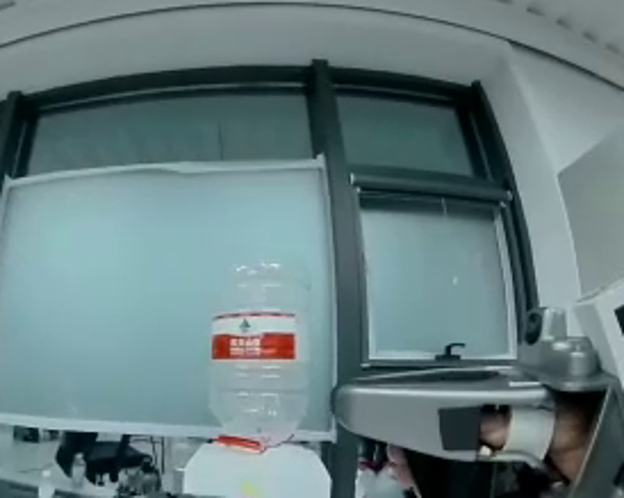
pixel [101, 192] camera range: 138 centimeters.
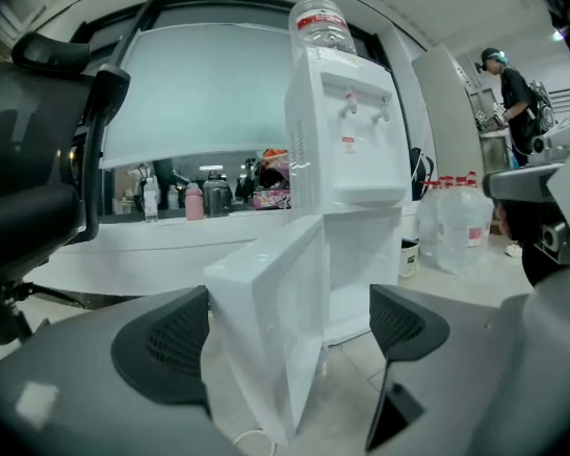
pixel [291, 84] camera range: 39 centimeters.
